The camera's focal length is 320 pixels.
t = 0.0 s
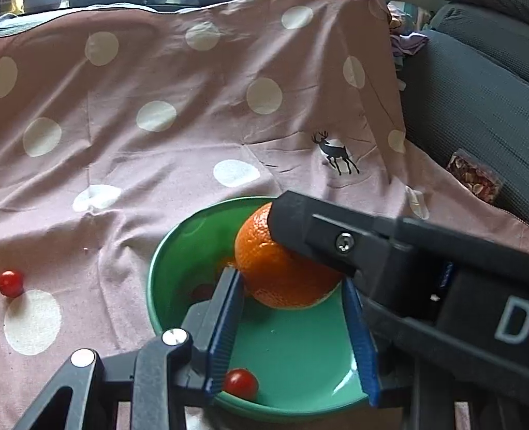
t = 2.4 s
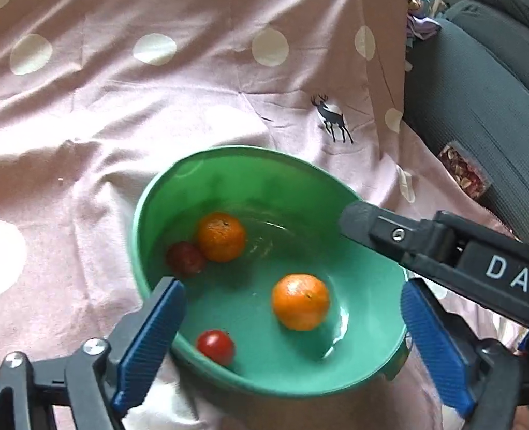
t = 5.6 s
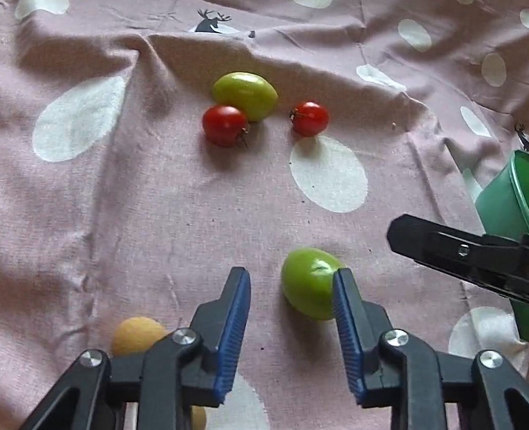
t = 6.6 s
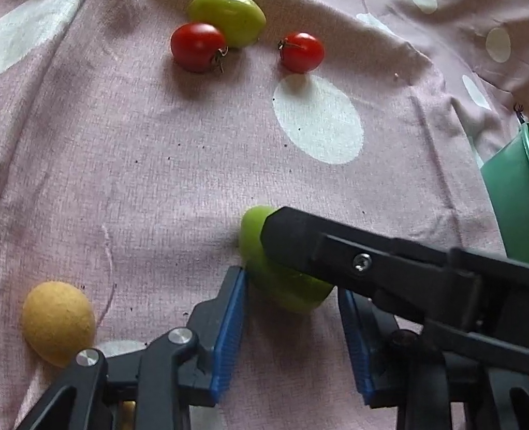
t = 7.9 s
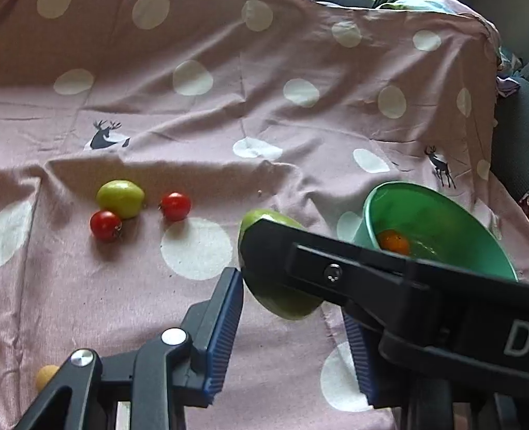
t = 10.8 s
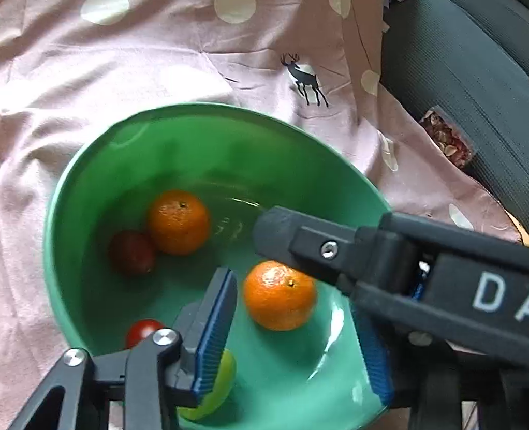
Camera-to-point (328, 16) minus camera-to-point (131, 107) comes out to 0.172 meters.
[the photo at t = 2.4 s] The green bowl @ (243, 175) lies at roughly 0.280 meters from the camera.
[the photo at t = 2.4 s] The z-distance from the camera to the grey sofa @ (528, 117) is 0.519 meters.
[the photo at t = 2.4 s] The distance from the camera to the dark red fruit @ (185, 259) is 0.240 meters.
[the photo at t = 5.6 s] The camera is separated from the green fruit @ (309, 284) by 0.149 meters.
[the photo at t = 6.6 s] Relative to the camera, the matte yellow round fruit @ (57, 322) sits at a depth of 0.076 meters.
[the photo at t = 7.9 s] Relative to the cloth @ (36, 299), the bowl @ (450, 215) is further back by 0.150 meters.
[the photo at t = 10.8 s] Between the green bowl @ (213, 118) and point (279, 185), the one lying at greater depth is point (279, 185).
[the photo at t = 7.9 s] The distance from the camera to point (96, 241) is 0.256 meters.
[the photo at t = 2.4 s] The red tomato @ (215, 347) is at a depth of 0.197 meters.
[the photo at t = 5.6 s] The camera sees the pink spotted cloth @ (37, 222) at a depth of 0.121 meters.
